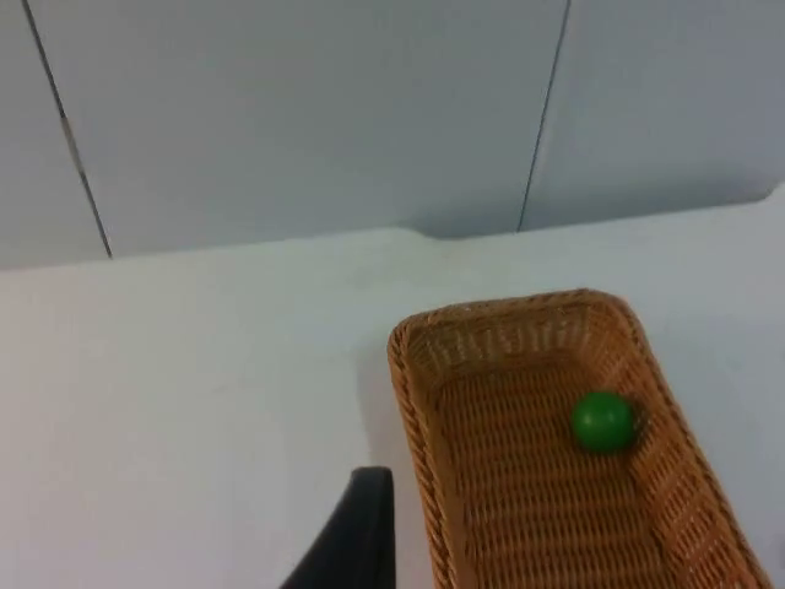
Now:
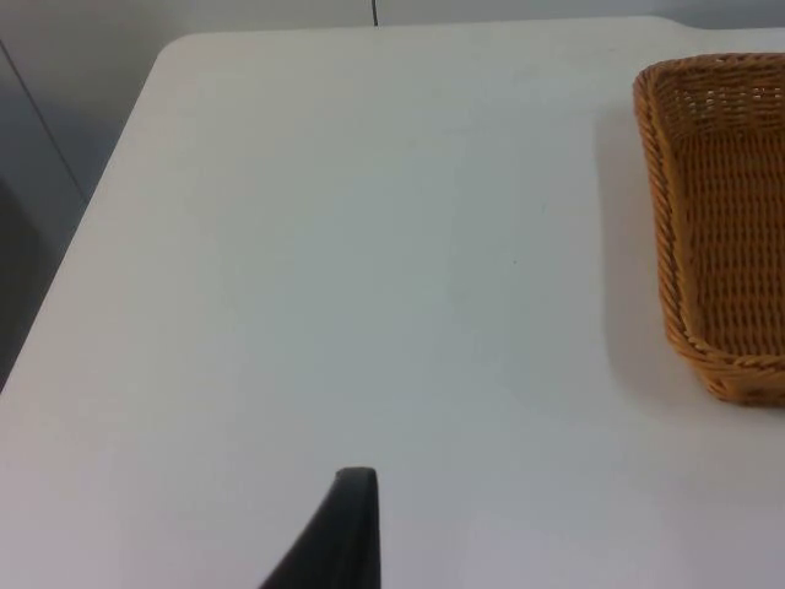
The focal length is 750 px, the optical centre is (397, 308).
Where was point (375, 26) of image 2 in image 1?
[110, 258]
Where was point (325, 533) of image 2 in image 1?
on the gripper
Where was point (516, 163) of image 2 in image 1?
[281, 431]
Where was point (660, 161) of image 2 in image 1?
[423, 448]
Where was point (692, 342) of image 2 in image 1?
out of view
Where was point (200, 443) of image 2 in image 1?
out of view
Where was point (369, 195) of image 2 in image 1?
[116, 499]
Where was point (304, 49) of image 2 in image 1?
[27, 297]
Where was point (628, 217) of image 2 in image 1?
[400, 488]
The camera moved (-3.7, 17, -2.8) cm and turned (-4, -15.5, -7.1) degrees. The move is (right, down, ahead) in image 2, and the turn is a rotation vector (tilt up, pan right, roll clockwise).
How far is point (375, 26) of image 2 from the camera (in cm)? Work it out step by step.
Same point in image 1: (110, 258)
Lens distortion: small
Without the rotation = (110, 258) rotated by (4, 15.5, 7.1) degrees = (335, 188)
Disparity in y = 188 − 26 = 162 px
Pixels from centre = 188 − 308 = -120 px
Depth = (focal length × move down − pixels from centre × move ahead) ÷ disparity = (750 × 17 − (-120) × (-2.8)) ÷ 162 = (12750 − 336) ÷ 162 = 12414 ÷ 162 = 76.6 cm
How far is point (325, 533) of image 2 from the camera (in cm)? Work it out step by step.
Same point in image 1: it moves with the camera, so can't triangulate
Estimated depth ≈ 12.2 cm
